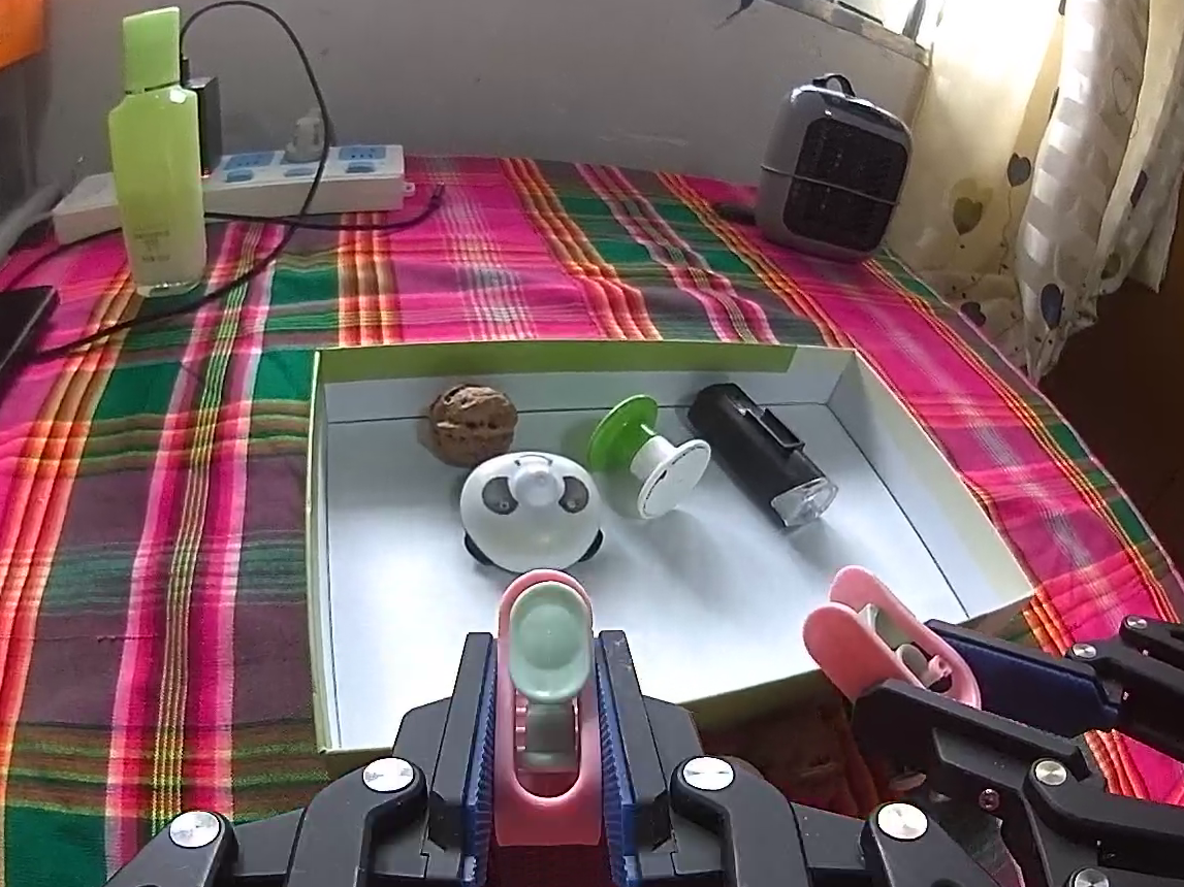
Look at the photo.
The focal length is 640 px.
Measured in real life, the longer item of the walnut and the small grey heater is the small grey heater.
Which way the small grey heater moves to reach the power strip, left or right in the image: left.
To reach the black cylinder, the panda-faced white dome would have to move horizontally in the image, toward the right.
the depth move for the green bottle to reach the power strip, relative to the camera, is farther
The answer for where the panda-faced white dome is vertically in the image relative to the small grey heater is down.
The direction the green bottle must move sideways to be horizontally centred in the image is right.
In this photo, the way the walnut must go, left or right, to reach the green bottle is left.
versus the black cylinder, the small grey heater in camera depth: farther
